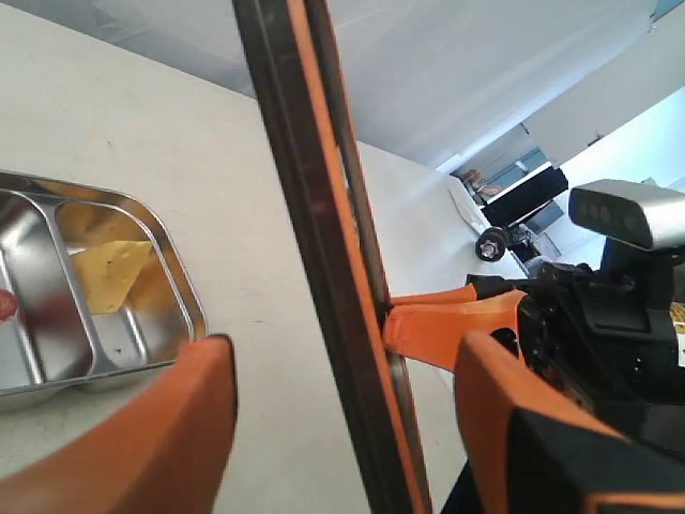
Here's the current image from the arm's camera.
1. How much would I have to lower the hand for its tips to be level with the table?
About 0.264 m.
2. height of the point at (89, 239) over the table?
About 0.027 m.
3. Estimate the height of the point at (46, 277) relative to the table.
About 0.033 m.
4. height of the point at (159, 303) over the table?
About 0.030 m.
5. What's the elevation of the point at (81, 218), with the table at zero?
About 0.039 m.
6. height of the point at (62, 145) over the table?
About 0.000 m.
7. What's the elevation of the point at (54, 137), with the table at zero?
About 0.000 m.
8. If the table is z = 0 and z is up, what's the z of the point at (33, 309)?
About 0.019 m.
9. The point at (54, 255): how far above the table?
About 0.042 m.
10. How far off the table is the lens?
About 0.323 m.
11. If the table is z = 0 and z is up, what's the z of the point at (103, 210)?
About 0.046 m.
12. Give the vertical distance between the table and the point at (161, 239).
About 0.057 m.
